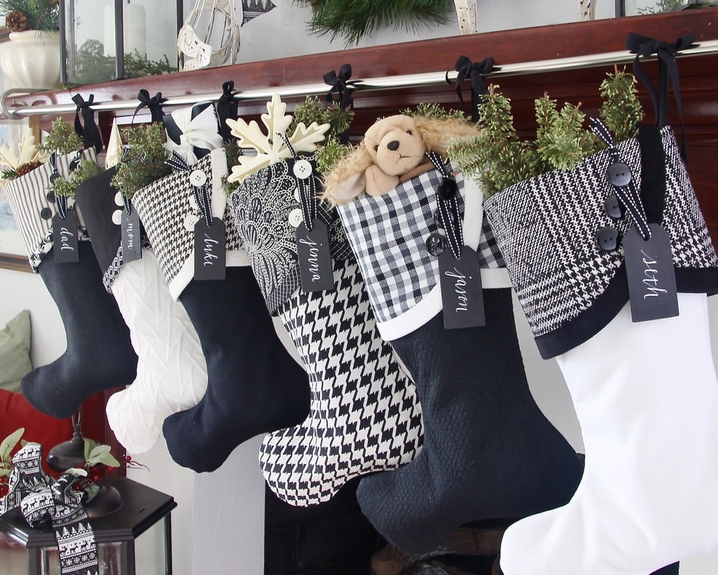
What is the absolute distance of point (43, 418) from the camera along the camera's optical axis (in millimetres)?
2102

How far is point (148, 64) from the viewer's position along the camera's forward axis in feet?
4.58

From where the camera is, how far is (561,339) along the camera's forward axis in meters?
0.69

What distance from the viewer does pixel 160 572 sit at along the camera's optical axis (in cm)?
170

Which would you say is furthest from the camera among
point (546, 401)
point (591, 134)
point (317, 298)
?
point (546, 401)

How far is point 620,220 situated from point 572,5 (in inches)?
20.3

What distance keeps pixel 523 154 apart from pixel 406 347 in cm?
26

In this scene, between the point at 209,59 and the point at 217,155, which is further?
the point at 209,59

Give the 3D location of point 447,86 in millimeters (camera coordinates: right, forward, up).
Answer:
(108, 841, 246)

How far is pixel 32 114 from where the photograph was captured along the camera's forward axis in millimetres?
1422

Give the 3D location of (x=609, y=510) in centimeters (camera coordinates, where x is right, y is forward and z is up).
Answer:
(25, 70, -23)

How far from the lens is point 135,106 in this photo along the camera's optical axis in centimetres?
116

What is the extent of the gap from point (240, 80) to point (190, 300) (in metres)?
0.33

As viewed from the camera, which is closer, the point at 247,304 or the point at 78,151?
the point at 247,304

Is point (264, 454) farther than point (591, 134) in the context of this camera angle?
Yes

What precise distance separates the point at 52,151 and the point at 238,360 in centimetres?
58

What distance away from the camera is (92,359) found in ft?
4.30

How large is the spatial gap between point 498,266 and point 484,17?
520 millimetres

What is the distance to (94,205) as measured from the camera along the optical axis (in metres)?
1.13

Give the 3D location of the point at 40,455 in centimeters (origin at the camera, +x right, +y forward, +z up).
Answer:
(-70, 152, -37)

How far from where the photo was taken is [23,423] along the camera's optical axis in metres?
2.08

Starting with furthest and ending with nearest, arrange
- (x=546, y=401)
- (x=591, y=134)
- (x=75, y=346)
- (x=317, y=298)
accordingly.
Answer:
(x=75, y=346) > (x=546, y=401) > (x=317, y=298) > (x=591, y=134)

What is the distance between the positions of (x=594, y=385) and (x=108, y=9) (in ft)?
3.99
